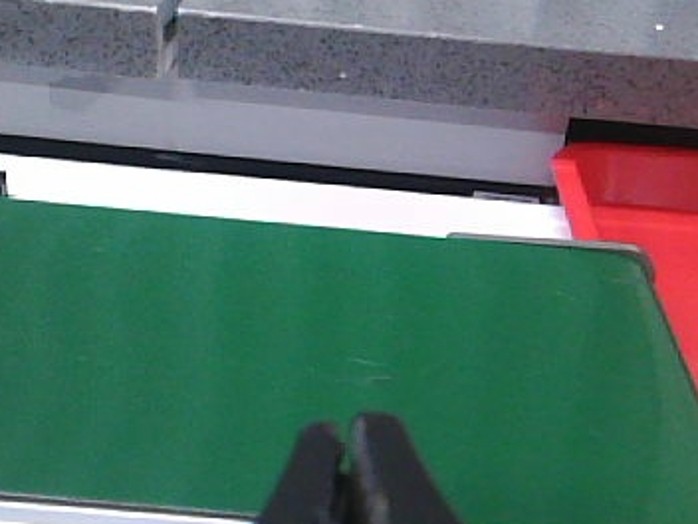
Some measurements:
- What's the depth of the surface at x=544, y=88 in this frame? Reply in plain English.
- Roughly 51.5 centimetres.
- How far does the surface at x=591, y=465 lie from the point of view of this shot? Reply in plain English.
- Roughly 27.4 centimetres from the viewpoint.
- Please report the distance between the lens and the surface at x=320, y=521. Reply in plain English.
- That's 8.9 centimetres.
